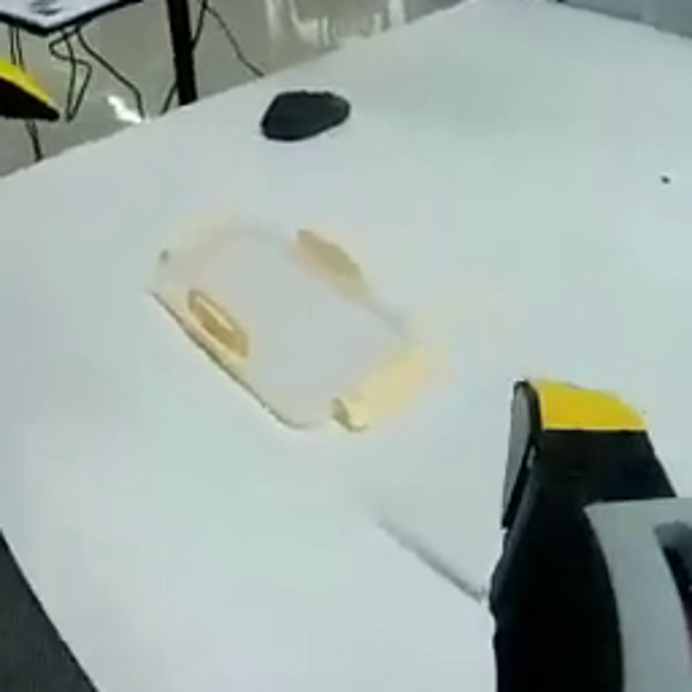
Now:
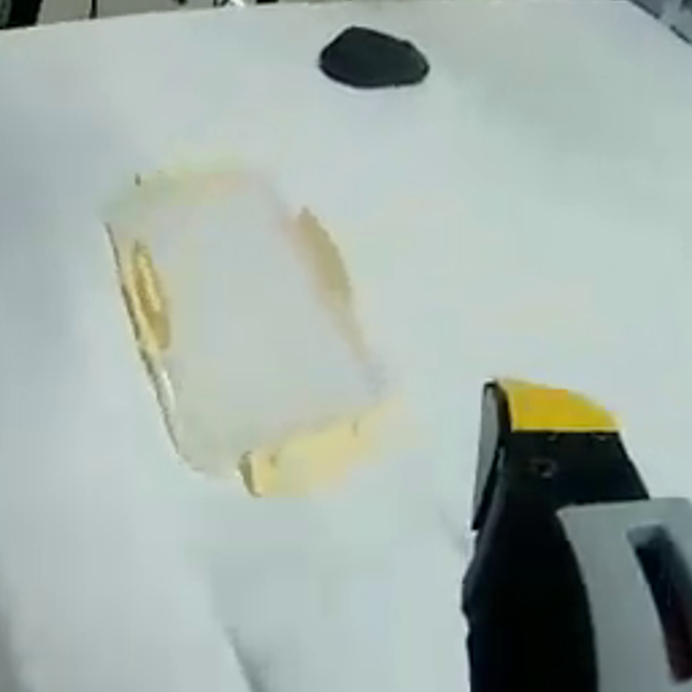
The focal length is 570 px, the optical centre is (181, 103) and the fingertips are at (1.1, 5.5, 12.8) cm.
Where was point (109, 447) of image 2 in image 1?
[229, 440]
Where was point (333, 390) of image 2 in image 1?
[375, 345]
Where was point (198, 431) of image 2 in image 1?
[291, 403]
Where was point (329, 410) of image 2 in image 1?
[378, 359]
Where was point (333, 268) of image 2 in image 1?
[339, 260]
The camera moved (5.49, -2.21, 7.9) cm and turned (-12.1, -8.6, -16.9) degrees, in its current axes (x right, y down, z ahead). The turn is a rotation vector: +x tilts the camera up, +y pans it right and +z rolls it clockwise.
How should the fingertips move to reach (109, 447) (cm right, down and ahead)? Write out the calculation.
Same point in image 1: (229, 440)
Lens distortion: large, but it has little effect on this depth
Corrected for the turn = (229, 440) rotated by (12.1, 8.6, 16.9) degrees = (231, 309)
Disparity in y = 309 - 447 = -138 px
Pixels from centre = 309 - 103 = 206 px
Depth = (focal length · move down - pixels from centre · move ahead) / disparity = (570 · (-2.21) - 206 · 7.9) / (-138) = (-1259.7 - 1627.4) / (-138) = -2887.1 / (-138) = 20.9 cm
Right of the camera ≈ -3.1 cm
Down from the camera ≈ 14.6 cm
From the fingertips = (right, down, depth) - fingertips = (-3.1, 14.6, 20.9) - (1.1, 5.5, 12.8) = (-4.2, 9.1, 8.1) cm
Would closing now pinch that exact spot? no
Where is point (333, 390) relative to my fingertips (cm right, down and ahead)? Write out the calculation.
Same point in image 1: (375, 345)
Lens distortion: large, but it has little effect on this depth
Corrected for the turn = (375, 345) rotated by (12.1, 8.6, 16.9) degrees = (394, 279)
Disparity in y = 279 - 390 = -111 px
Pixels from centre = 279 - 103 = 176 px
Depth = (focal length · move down - pixels from centre · move ahead) / disparity = (570 · (-2.21) - 176 · 7.9) / (-111) = (-1259.7 - 1390.4) / (-111) = -2650.1 / (-111) = 23.9 cm
Right of the camera ≈ 7.2 cm
Down from the camera ≈ 13.6 cm
From the fingertips = (right, down, depth) - fingertips = (7.2, 13.6, 23.9) - (1.1, 5.5, 12.8) = (6.1, 8.1, 11.1) cm
Would closing now pinch that exact spot? no
